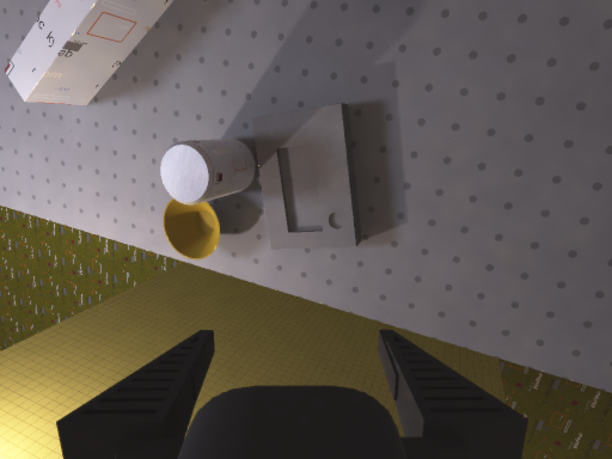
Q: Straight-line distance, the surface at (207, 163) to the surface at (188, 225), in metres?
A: 0.179
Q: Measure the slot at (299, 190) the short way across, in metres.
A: 0.048
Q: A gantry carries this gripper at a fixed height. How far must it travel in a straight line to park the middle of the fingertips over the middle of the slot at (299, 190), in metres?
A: 0.126
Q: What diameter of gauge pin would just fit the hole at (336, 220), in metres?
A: 0.021
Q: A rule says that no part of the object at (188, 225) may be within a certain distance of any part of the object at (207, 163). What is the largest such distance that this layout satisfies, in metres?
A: 0.014
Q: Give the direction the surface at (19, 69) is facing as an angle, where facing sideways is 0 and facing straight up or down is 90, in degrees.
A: 90
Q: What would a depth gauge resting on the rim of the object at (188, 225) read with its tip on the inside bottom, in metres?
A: 0.034
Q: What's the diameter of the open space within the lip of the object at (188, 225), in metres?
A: 0.092
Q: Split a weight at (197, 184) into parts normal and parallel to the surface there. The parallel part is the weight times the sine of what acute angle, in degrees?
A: 0
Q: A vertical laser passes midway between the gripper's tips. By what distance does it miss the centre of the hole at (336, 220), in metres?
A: 0.080
